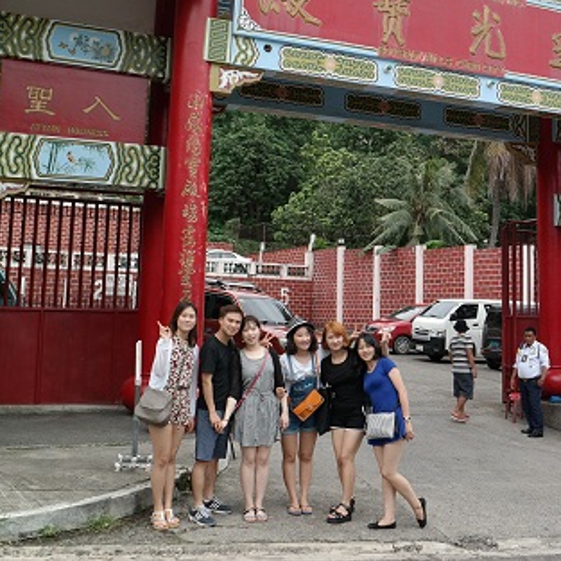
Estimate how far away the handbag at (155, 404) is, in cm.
541.7
